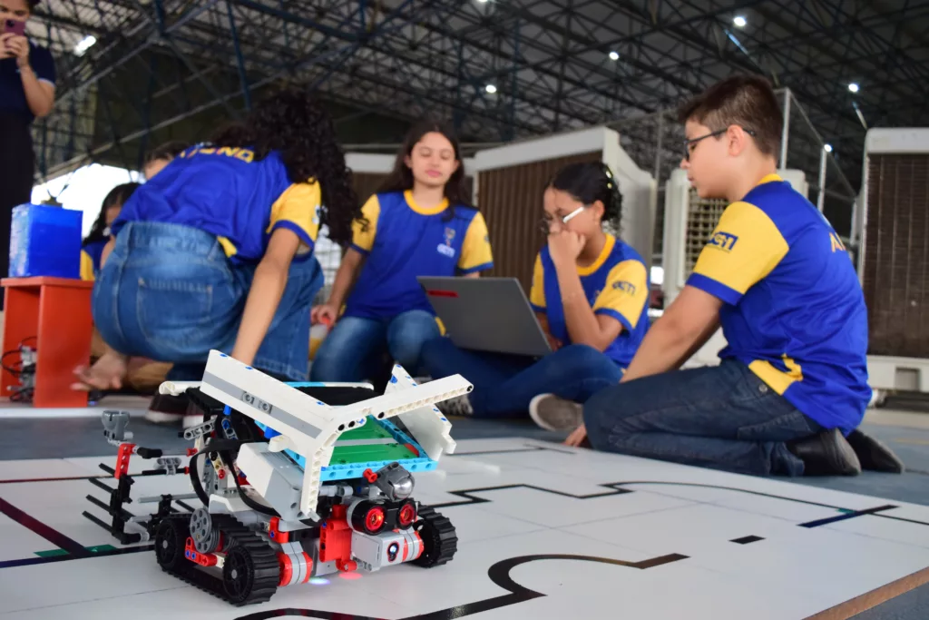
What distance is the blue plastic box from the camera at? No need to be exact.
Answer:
3.0 m.
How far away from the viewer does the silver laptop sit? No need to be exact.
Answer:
3.1 m.
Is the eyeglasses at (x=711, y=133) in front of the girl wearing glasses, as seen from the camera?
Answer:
Yes.
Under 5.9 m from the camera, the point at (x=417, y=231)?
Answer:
Yes.
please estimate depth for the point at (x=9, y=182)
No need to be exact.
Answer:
3.4 m.
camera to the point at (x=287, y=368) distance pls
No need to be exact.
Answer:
2.8 m.
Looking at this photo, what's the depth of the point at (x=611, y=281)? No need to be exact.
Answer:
3.3 m.
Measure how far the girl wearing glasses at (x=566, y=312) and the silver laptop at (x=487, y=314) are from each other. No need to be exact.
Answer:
0.2 m.
